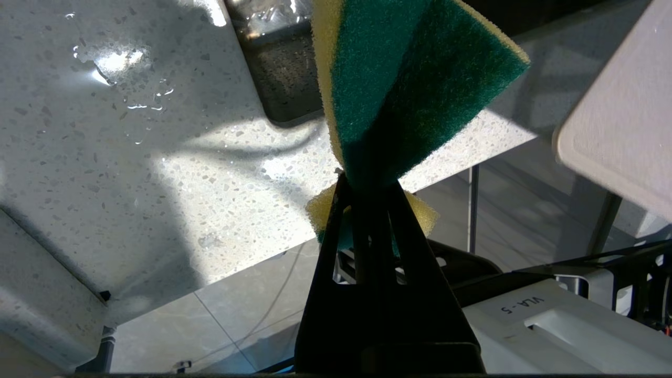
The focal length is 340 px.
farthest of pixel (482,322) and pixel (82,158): Pixel (482,322)
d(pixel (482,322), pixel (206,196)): 325 millimeters
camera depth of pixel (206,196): 229 millimeters
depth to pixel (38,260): 196 millimeters
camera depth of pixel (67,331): 197 millimeters
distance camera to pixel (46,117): 175 millimeters
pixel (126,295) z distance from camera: 243 millimeters
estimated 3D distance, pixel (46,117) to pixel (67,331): 122 millimeters
